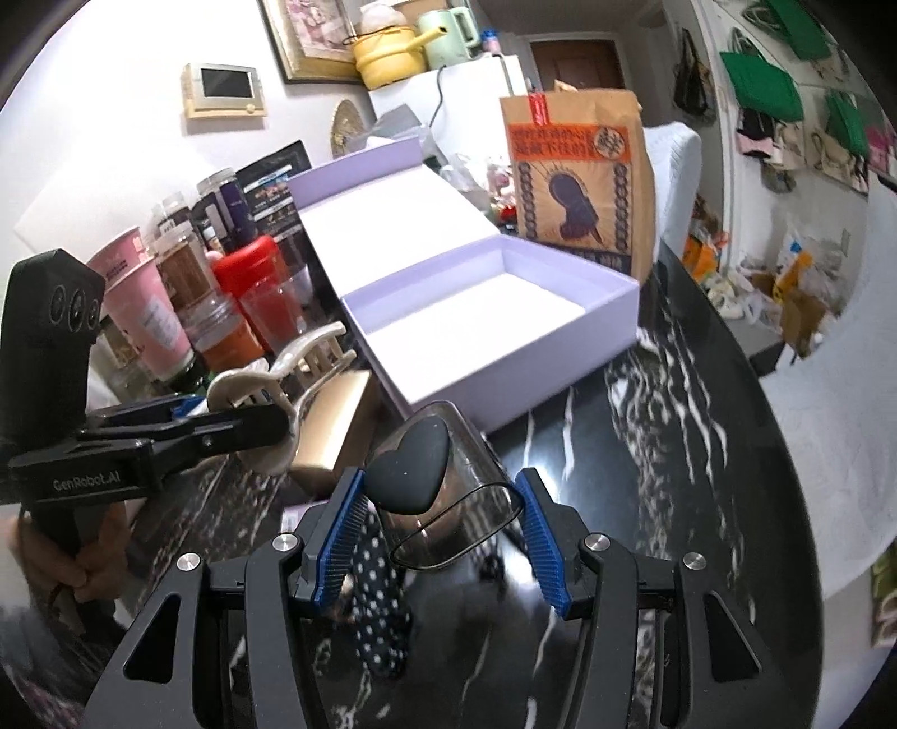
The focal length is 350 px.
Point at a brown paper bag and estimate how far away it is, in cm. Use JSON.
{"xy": [577, 179], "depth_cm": 30.0}
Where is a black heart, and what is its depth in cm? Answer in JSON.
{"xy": [408, 471], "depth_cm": 9.7}
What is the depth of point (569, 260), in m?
0.32
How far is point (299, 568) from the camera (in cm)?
7.0
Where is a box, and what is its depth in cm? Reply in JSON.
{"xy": [494, 313], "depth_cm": 36.9}
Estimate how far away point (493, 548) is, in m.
0.18
